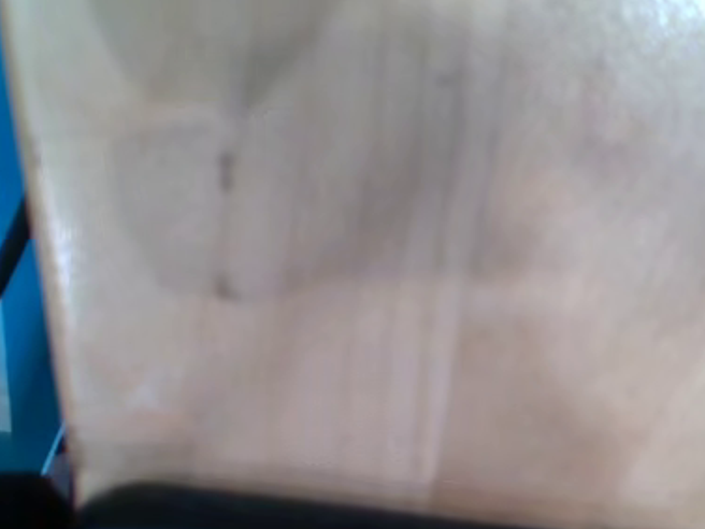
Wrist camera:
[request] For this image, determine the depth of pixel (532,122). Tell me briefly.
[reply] Looking through the camera, pixel (532,122) is about 0.104 m away.
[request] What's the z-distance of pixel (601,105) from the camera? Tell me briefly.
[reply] In camera coordinates, pixel (601,105) has a depth of 0.102 m.
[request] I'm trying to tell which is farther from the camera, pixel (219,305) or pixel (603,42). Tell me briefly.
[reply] As for pixel (219,305) and pixel (603,42), the farther away is pixel (219,305).
